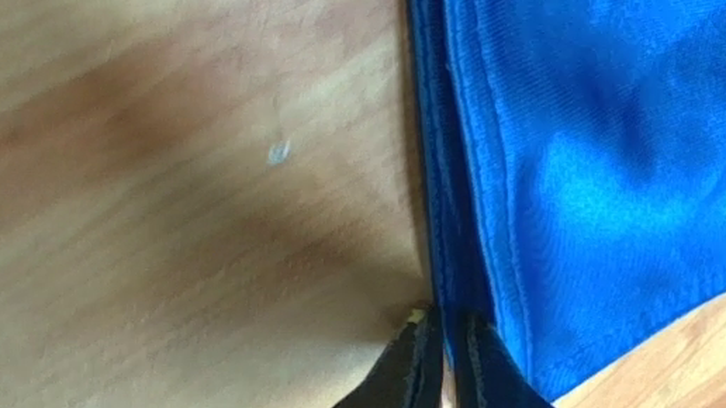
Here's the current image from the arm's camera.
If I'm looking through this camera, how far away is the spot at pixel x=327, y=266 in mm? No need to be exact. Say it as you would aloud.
One hundred thirty-seven millimetres
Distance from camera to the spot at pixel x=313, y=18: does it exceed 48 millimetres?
Yes
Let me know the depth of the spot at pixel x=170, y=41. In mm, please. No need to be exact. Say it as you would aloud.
One hundred nine millimetres
